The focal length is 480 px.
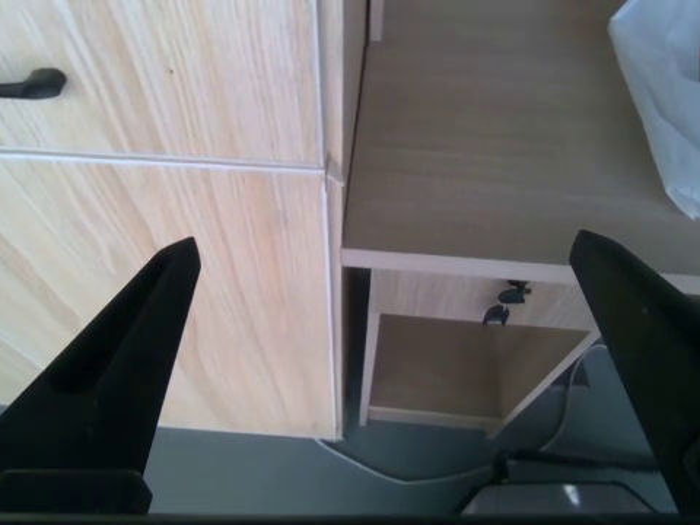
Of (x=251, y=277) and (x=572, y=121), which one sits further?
(x=572, y=121)

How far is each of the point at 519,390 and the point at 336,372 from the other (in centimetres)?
36.6

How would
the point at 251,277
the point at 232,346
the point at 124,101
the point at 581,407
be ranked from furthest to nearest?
the point at 581,407 → the point at 232,346 → the point at 251,277 → the point at 124,101

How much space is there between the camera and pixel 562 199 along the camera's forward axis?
0.465 metres

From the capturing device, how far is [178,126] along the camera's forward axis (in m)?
0.308

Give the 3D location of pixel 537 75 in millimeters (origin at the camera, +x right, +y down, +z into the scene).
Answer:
(214, -215, 572)

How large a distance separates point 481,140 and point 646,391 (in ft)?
1.443

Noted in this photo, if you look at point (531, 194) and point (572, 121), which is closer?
point (531, 194)

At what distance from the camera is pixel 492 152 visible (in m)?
0.498

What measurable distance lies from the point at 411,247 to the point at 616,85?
341 millimetres

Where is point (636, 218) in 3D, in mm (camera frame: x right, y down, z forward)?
(260, -40, 453)

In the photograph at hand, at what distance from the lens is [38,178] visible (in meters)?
0.357

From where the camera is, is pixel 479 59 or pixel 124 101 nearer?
pixel 124 101

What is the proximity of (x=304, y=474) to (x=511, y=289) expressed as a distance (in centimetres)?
67.2

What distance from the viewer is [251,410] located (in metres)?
0.799

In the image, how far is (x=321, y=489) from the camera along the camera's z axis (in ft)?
3.082

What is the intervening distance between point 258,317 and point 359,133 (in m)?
0.220

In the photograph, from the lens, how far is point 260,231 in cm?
39.3

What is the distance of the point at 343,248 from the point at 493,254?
130 millimetres

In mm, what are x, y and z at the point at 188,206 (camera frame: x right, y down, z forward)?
(-124, -42, 372)

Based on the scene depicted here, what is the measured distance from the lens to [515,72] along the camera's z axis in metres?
0.575

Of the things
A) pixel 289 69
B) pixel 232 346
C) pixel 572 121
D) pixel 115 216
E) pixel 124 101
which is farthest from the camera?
pixel 232 346

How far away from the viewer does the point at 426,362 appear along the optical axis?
0.974m
